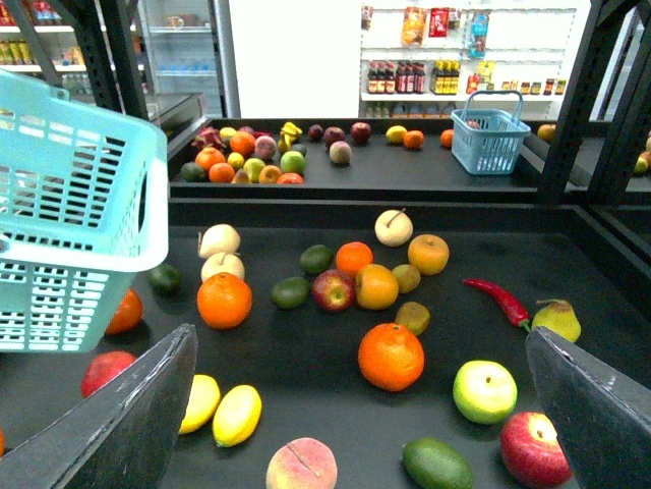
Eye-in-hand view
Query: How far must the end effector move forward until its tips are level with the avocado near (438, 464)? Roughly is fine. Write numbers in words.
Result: Eight inches.
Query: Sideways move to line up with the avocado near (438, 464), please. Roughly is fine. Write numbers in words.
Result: Right by five inches.
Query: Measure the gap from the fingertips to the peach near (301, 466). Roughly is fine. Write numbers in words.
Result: Sixteen inches.
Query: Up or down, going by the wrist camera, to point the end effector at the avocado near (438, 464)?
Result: Down.
